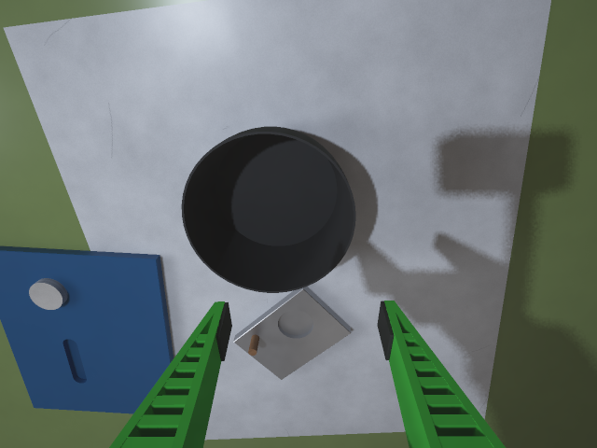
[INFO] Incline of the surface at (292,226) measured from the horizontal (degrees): 0
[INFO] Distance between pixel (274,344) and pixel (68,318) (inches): 7.8
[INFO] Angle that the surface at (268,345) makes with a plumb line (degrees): 90
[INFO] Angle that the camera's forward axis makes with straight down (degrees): 24
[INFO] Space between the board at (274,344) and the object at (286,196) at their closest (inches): 1.5
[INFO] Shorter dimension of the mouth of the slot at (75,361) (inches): 0.6
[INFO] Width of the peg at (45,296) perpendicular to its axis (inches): 1.2
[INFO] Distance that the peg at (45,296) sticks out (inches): 0.3
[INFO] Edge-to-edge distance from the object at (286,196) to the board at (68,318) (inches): 2.7
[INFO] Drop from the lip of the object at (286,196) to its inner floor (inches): 2.2
